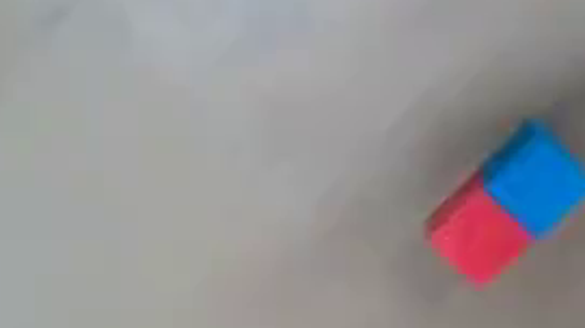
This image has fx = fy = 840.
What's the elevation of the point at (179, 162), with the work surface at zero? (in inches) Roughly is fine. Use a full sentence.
Relative to the work surface, the height of the point at (179, 162) is 0 inches.

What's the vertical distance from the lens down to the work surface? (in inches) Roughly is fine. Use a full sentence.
The camera is 15 inches above the work surface.

